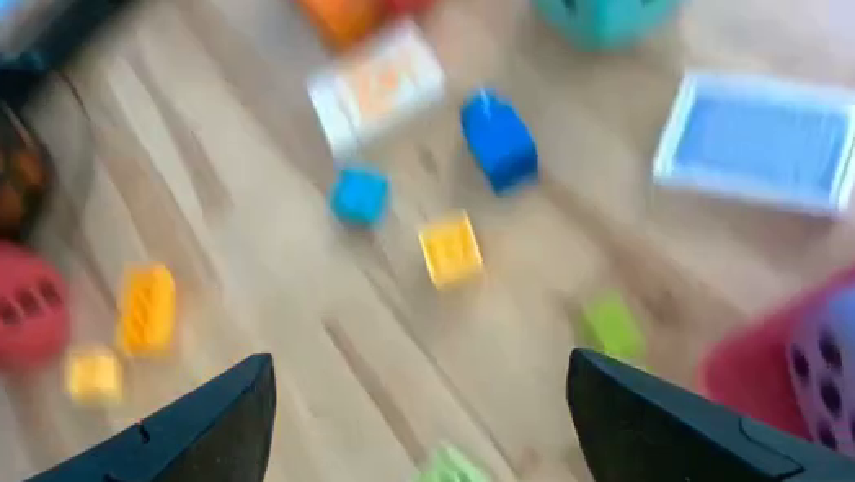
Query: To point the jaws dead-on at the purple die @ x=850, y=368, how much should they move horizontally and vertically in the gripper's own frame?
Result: Go 169 mm right and 43 mm down.
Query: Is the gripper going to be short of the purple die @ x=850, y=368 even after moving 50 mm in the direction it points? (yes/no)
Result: yes
